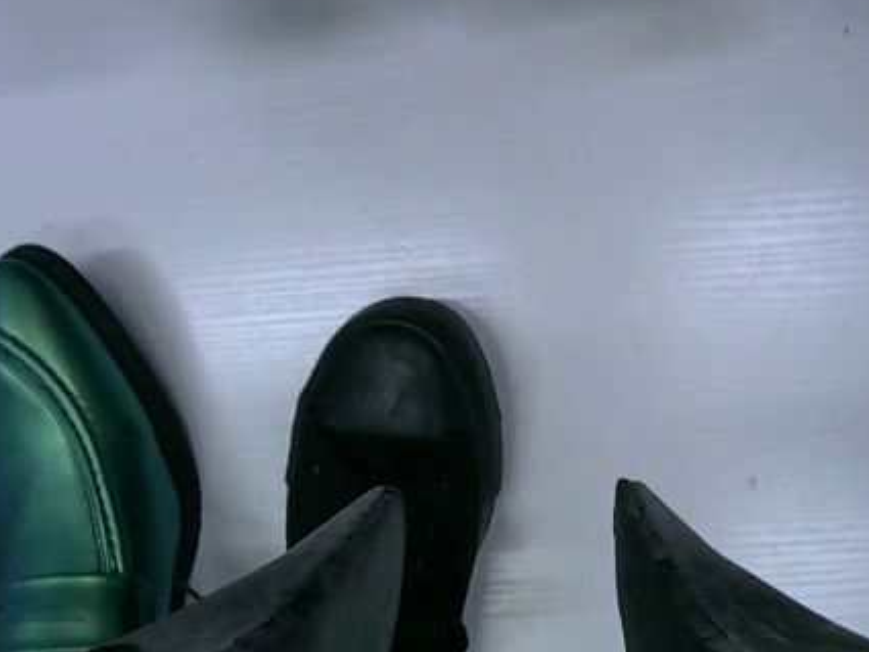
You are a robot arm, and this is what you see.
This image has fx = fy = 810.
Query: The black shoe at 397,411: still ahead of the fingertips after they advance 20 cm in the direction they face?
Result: no
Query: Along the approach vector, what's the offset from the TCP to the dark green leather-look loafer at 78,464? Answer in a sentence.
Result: Only counting the approach direction, the dark green leather-look loafer at 78,464 is forward of the fingertip plane by 4.2 in.
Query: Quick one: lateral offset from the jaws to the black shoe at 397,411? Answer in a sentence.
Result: The lateral move that lines the hand up with the black shoe at 397,411 is 1.9 in to the left.
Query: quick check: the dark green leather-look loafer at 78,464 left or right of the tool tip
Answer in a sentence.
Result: In this image, the dark green leather-look loafer at 78,464 sits on the gripper's left.
